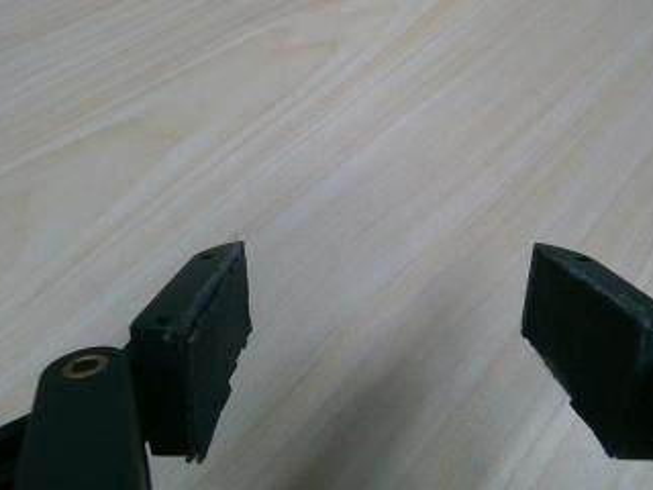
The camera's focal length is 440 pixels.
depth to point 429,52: 0.20 meters
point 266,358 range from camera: 0.13 meters
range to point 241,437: 0.12 meters
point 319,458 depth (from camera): 0.12 meters
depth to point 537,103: 0.18 meters
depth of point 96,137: 0.17 meters
